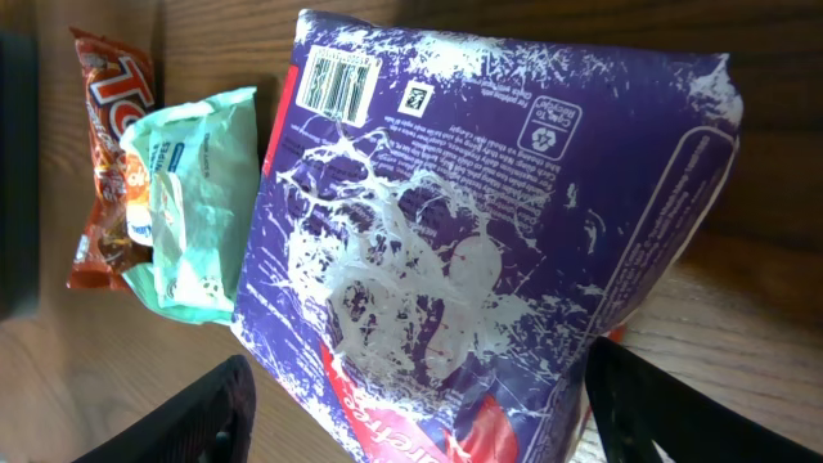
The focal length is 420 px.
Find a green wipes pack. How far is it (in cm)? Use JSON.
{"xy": [189, 145], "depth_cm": 20.0}
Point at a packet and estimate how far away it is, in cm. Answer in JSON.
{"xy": [495, 169], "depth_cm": 8.9}
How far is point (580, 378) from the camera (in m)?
0.09
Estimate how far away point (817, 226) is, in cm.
10.2
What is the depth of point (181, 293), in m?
0.20
